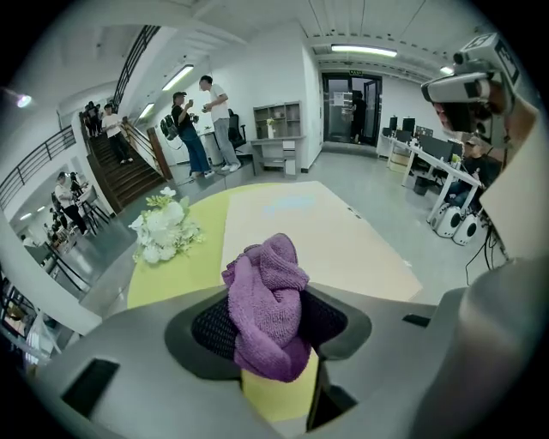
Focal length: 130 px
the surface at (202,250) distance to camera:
25.6 centimetres
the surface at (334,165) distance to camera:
271.3 centimetres
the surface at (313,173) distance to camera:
239.3 centimetres
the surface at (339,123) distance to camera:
336.8 centimetres
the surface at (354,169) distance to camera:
245.1 centimetres
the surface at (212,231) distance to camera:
30.6 centimetres
